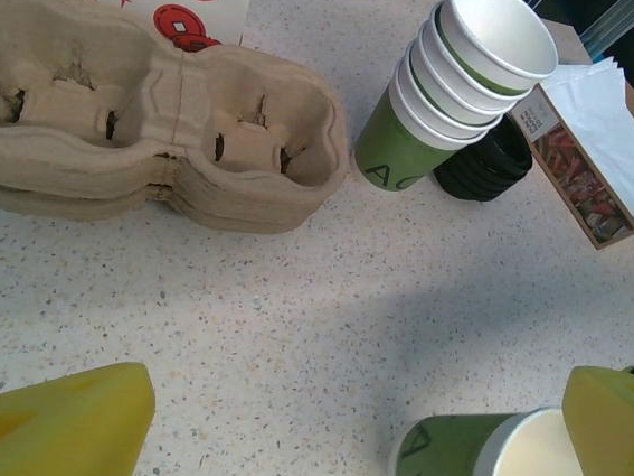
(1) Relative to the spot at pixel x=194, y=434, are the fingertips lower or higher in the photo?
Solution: higher
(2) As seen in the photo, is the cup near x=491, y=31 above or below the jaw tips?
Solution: above
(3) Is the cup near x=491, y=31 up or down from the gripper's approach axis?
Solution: up
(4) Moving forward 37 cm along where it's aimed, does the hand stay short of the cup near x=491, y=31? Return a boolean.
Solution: false
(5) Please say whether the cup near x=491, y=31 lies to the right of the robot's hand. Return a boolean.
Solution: true
